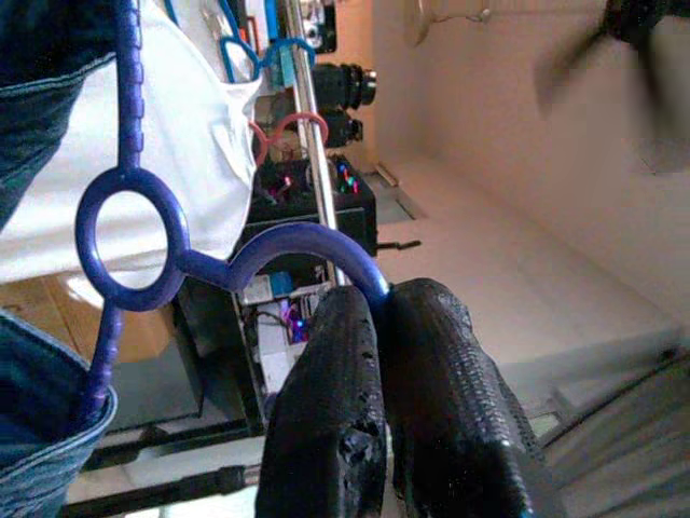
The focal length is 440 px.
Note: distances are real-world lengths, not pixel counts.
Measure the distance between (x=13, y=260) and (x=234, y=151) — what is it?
285 millimetres

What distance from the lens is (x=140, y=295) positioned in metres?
0.11

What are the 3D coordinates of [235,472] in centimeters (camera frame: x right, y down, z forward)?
(-12.7, 25.3, 49.9)

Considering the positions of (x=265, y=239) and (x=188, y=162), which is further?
(x=188, y=162)

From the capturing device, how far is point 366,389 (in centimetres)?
6.1

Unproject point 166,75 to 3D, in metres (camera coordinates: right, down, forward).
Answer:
(-0.183, -0.185, 0.441)

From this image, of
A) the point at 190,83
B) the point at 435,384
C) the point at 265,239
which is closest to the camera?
the point at 435,384

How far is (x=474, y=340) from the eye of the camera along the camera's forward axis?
0.07 metres

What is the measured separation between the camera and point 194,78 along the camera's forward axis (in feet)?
1.48

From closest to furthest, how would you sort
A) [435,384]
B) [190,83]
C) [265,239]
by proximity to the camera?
[435,384] → [265,239] → [190,83]

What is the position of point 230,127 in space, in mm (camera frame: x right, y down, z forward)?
(-132, -146, 495)

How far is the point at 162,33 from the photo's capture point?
0.42 meters

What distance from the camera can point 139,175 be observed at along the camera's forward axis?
0.373ft

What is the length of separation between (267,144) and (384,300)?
475 millimetres

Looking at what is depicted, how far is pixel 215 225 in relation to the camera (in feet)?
1.89

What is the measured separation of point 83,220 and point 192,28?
447 millimetres

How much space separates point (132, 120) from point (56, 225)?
463 millimetres

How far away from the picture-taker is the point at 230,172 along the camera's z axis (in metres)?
0.53

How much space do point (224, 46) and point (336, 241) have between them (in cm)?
49.8

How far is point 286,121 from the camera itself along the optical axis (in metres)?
0.52

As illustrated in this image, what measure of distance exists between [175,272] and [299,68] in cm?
48.3

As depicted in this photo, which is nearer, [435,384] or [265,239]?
[435,384]
